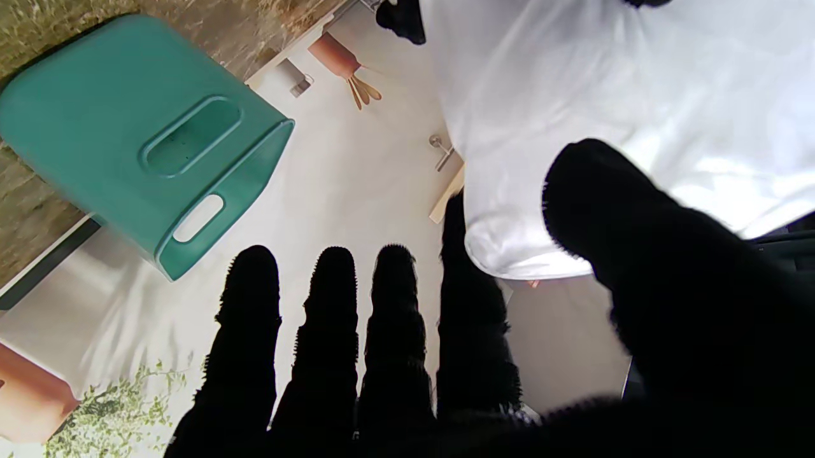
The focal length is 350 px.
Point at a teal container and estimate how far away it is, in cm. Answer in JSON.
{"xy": [134, 123], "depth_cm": 24.1}
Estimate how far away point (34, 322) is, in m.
0.458
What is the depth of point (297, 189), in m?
0.666
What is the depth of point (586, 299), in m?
0.885
